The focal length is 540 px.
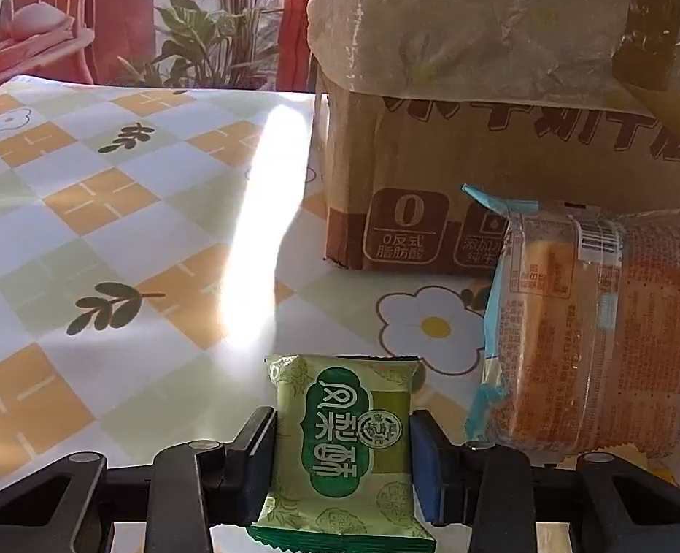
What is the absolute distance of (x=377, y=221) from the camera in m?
0.247

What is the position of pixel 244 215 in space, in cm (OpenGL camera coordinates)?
(-5.3, 3.4, -30.1)

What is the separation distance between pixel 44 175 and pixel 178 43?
0.612 m

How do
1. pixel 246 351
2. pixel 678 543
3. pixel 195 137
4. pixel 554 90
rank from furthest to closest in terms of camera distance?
pixel 195 137 > pixel 246 351 > pixel 554 90 > pixel 678 543

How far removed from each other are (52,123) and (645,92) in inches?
15.60

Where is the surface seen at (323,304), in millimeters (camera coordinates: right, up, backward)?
(-8, -13, -254)

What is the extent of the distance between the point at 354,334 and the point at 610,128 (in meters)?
0.149

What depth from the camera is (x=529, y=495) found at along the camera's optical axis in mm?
80

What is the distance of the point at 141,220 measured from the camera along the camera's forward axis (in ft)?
0.949

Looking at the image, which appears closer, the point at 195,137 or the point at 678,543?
the point at 678,543

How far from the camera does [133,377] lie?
211 mm

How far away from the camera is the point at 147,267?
0.859ft

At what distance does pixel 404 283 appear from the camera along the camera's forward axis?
0.271 meters

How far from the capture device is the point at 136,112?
394 millimetres

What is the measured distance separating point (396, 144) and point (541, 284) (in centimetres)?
8.4

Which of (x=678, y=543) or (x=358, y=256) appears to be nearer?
(x=678, y=543)

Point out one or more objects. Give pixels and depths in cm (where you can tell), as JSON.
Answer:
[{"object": "checked flower-print counter", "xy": [7, 310], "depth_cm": 22.8}, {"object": "small green foil-wrapped pastry packet", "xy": [344, 459], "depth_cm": 12.6}, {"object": "clear-wrapped orange cracker block", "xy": [591, 332]}]

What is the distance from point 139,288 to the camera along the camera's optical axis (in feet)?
0.819
